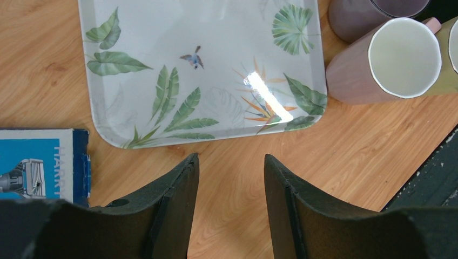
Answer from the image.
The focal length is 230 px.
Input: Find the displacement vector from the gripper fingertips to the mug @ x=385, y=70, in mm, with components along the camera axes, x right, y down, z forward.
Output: (182, -90, 124)
